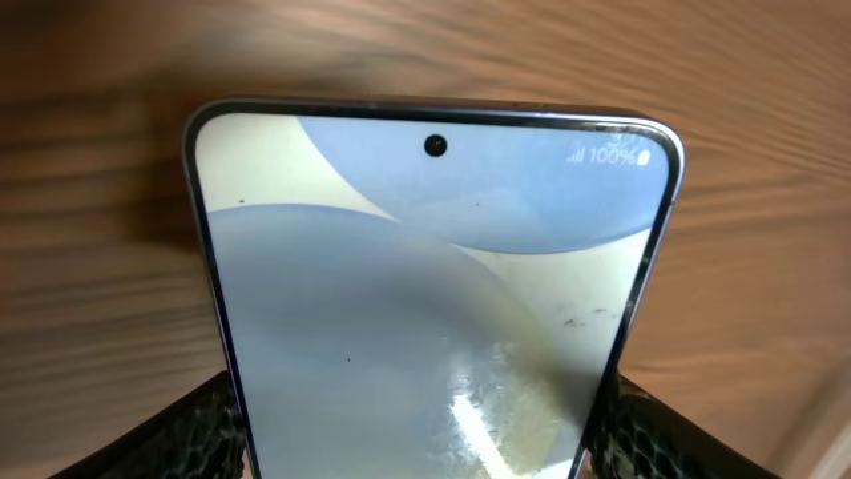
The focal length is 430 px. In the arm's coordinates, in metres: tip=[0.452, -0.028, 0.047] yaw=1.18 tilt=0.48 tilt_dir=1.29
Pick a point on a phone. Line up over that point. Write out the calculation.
Phone: pixel (432, 232)
Spot straight below the gripper: (422, 393)
Gap right in the image ≈ -0.003 m
Gap up in the image ≈ 0.043 m
Image right, in the arm's axes = (cos(yaw), sin(yaw)) = (cos(1.18), sin(1.18)) = (0.381, 0.925)
Image up, in the arm's axes = (-sin(yaw), cos(yaw)) = (-0.925, 0.381)
Move = gap right * image right + gap up * image up = -0.003 * (0.381, 0.925) + 0.043 * (-0.925, 0.381) = (-0.041, 0.014) m
Goal = tip + move = (0.452, -0.028) + (-0.041, 0.014) = (0.411, -0.014) m
Distance to move = sqrt((-0.041)^2 + 0.014^2) = 0.043 m
Lined up to begin with (within 0.02 m)? 0.043 >= 0.02, so no
